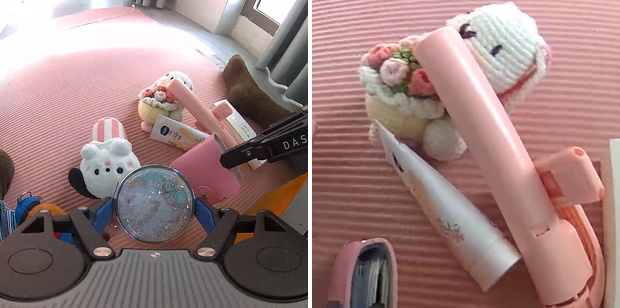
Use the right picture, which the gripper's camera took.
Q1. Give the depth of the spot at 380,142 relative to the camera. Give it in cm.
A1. 26.2 cm

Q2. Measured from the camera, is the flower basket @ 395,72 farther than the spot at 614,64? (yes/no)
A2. No

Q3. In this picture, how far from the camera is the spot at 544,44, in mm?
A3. 234 mm

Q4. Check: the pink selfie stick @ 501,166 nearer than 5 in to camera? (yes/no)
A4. No

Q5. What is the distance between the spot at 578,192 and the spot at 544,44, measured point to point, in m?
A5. 0.089 m

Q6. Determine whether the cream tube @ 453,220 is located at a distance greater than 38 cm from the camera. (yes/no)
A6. No

